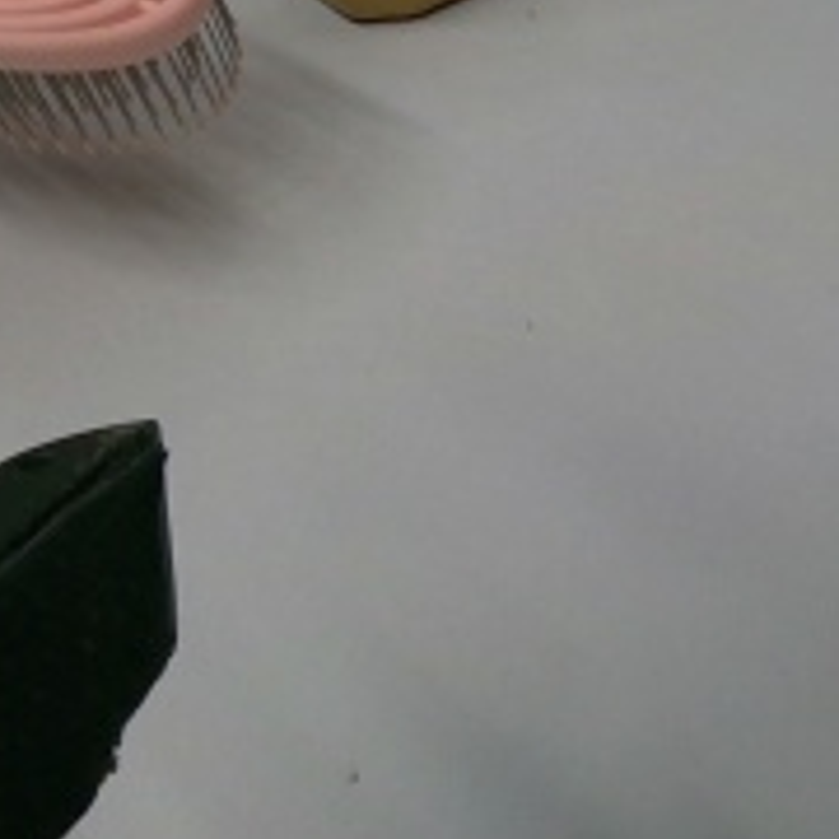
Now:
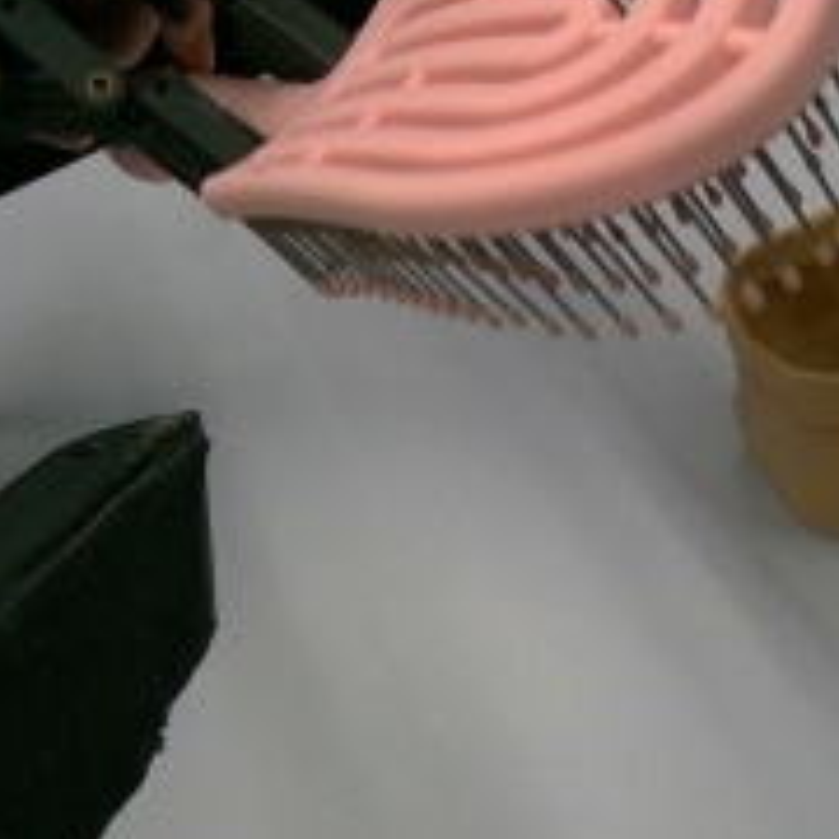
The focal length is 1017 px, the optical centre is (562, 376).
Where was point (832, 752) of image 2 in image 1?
[388, 154]
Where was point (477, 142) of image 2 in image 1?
moved
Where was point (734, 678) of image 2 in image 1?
[288, 130]
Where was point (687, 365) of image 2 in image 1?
out of view
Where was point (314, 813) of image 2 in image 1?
out of view
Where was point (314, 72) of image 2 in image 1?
moved
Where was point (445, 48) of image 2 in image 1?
moved
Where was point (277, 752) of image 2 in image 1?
out of view
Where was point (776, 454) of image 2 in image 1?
out of view
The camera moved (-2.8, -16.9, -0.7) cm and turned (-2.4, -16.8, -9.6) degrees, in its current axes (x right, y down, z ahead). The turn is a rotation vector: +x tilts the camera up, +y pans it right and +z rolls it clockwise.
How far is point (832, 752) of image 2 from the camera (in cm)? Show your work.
Match in image 1: (388, 154)
Lens distortion: small
With the camera's turn undone = (388, 154) rotated by (2.4, 16.8, 9.6) degrees = (731, 108)
Parallax in y = 108 - 752 = -644 px
Pixels from centre = 108 - 376 = -268 px
Depth = (focal length · move down - pixels from centre · move ahead) / parallax = (1017 · (-16.9) - (-268) · (-0.7)) / (-644) = (-17187.3 - 187.6) / (-644) = -17374.9 / (-644) = 27.0 cm
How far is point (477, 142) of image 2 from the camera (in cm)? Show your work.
Match in image 1: it moved, so can't triangulate
Estimated depth ≈ 13.1 cm
